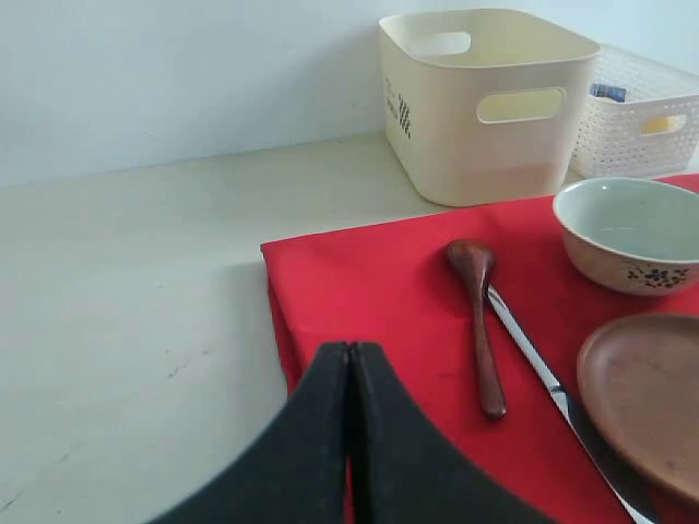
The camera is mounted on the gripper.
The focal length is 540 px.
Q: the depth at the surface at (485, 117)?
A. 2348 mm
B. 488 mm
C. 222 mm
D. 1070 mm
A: B
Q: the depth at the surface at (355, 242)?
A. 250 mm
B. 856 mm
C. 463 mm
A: C
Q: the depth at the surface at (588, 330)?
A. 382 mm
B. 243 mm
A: A
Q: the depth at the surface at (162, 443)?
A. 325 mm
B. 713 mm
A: A
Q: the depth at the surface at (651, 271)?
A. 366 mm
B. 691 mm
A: A
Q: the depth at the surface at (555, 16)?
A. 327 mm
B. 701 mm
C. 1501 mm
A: B
